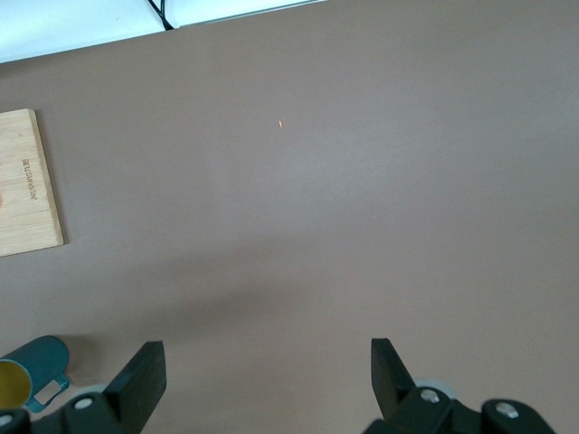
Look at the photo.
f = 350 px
- The spot at (365, 289) closer than 10 inches to the lens?
- no
- The spot at (47, 259) closer than 60 inches to the lens?
- yes
- The spot at (443, 101) closer than 39 inches to the lens?
- yes
